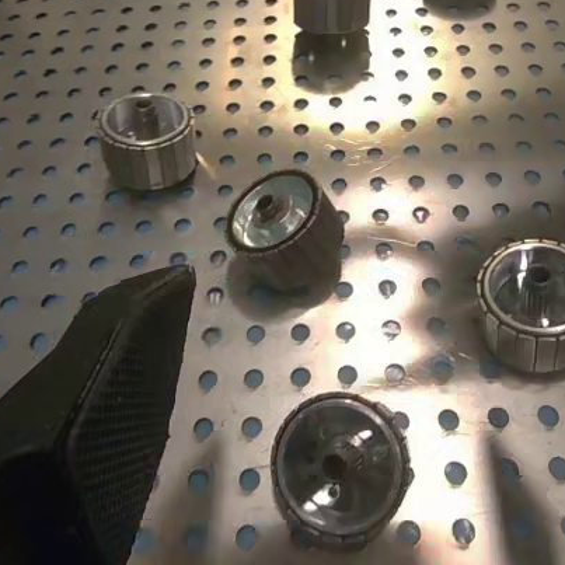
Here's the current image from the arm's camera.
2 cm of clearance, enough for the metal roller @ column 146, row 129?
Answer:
no
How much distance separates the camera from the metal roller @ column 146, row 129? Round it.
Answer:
roughly 0.22 m
